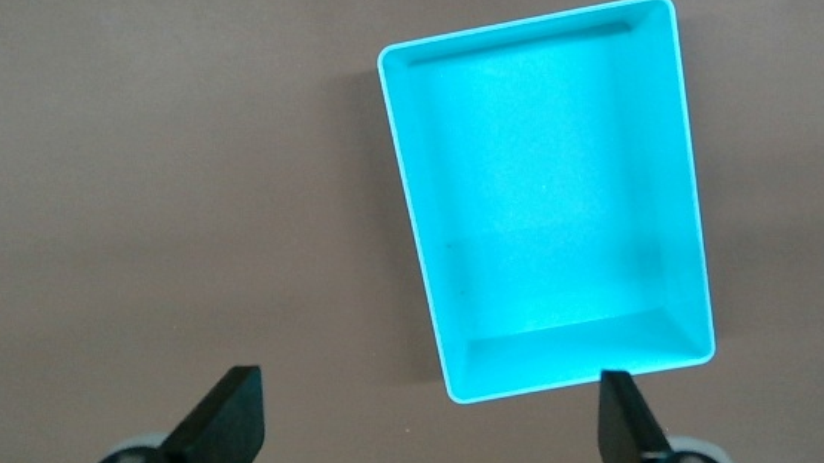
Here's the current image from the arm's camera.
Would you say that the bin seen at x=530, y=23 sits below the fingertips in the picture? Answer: No.
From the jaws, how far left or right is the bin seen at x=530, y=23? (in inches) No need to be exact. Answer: Close to 2 inches to the right.
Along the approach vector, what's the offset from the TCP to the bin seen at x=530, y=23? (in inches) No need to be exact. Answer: That'd be 12 inches.
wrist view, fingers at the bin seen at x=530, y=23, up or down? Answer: Up from the camera's view.
